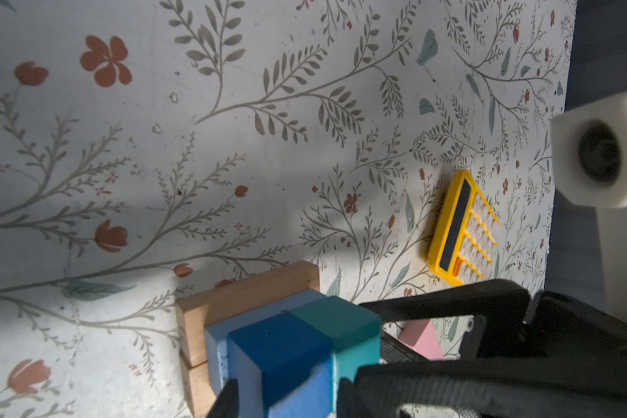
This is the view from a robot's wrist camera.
Q1. How far must you still advance to be level with the dark blue block at pixel (x=279, y=355)? Give it in m.
A1. 0.010 m

Q2. How far must you still advance to be level with the teal block at pixel (x=347, y=323)? Give it in m.
A2. 0.029 m

Q3. How far must you still advance to be level with the yellow calculator at pixel (x=467, y=237)? Give it in m.
A3. 0.165 m

